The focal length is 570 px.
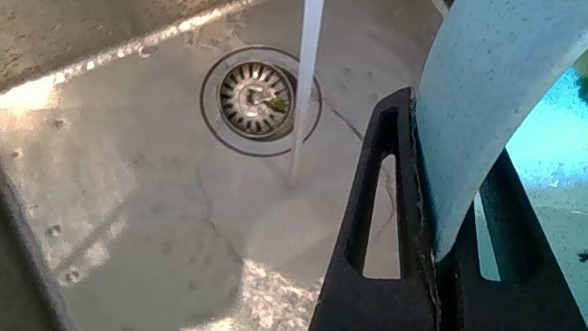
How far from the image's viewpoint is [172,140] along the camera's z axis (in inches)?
20.47

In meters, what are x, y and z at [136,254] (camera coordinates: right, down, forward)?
(-0.127, 0.072, 0.489)

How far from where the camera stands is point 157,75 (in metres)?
0.535

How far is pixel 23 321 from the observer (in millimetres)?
414

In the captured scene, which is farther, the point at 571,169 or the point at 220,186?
the point at 220,186

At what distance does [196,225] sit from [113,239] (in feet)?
0.218

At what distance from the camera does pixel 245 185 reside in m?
0.519

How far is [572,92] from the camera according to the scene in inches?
5.85

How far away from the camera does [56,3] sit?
0.452 m

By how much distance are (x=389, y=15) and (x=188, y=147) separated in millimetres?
252

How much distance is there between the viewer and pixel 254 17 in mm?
563

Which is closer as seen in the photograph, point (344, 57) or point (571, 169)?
point (571, 169)

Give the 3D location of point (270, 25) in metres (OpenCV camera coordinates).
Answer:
(-0.022, -0.139, 0.563)

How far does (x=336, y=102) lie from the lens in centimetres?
55.3

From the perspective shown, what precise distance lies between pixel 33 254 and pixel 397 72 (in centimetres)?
36.3

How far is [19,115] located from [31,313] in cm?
17.1

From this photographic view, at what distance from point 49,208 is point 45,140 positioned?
60 mm

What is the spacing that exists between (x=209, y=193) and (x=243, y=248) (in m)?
0.057

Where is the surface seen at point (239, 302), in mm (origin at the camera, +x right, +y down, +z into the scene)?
(-44, 114, 489)

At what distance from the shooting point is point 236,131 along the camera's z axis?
531mm

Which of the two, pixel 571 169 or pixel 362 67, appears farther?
pixel 362 67
